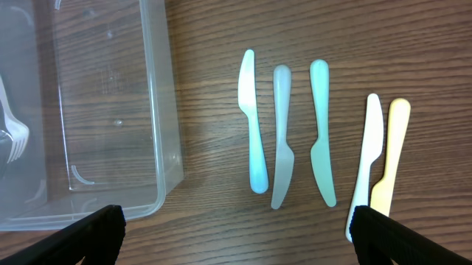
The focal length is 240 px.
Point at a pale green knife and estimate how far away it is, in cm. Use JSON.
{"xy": [318, 68], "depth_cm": 28.8}
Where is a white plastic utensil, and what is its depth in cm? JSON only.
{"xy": [282, 74], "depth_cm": 29.4}
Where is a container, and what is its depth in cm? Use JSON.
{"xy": [85, 63], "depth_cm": 32.3}
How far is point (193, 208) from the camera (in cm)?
30.4
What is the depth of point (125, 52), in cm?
31.7
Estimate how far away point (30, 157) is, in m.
0.33
